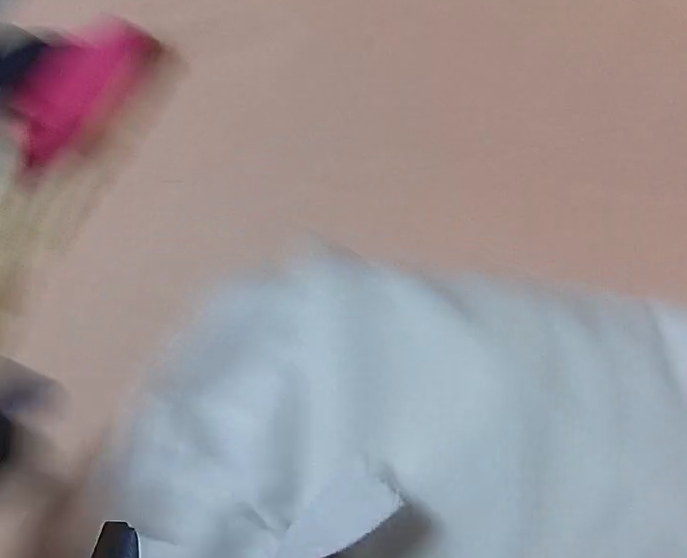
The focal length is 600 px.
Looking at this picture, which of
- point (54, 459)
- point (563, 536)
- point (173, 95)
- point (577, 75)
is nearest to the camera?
point (563, 536)

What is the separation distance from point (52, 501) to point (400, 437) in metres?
0.22

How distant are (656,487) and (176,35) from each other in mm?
451

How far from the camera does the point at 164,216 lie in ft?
1.08

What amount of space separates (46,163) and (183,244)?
192 millimetres

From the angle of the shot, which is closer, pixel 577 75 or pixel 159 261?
pixel 577 75

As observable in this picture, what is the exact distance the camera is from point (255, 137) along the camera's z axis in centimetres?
31.7

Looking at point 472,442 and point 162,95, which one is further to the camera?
point 162,95

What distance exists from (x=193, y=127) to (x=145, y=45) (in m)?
0.15

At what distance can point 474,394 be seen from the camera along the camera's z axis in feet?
0.48

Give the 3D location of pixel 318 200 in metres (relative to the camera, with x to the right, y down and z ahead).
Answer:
(-0.011, -0.035, 0.269)

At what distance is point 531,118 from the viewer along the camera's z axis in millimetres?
227

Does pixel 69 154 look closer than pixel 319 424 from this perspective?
No

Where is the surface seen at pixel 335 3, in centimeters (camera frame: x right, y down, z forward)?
(0.3, -16.8, 34.0)

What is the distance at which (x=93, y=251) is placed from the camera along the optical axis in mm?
358

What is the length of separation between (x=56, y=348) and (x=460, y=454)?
278 mm

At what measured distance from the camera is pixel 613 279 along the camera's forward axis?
0.595 feet

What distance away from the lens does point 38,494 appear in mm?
280

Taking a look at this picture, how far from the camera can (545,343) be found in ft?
0.49

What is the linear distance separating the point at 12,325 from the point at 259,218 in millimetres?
224

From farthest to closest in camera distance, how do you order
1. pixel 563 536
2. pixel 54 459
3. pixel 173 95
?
pixel 173 95 > pixel 54 459 > pixel 563 536

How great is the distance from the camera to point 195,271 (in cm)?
29.2

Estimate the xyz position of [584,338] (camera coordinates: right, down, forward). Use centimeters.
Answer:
(6.5, 1.3, 15.1)
